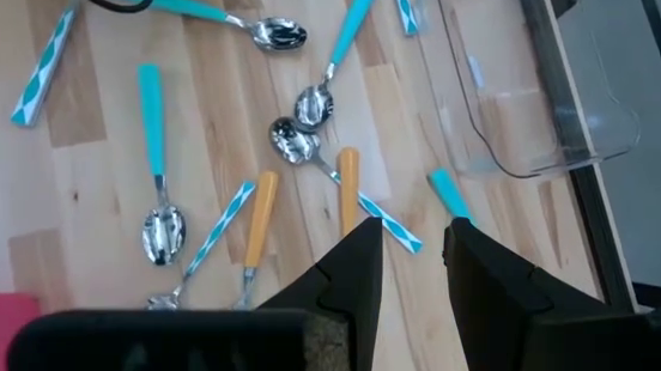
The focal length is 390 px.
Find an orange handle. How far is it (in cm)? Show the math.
Location: (270, 178)
Opposite edges: (253, 267), (269, 171)
Span in pixels = √((269 − 253)² + (267 − 171)²) = 97 px
Physical span ≈ 9.5 cm
Depth = focal length × physical span / span in pixels = 390 × 9.5 / 97 = 38.2 cm
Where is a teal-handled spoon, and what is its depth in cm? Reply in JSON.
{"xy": [315, 105], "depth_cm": 40.5}
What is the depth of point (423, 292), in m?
0.415
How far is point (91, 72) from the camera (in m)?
0.374
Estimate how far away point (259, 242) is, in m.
0.380
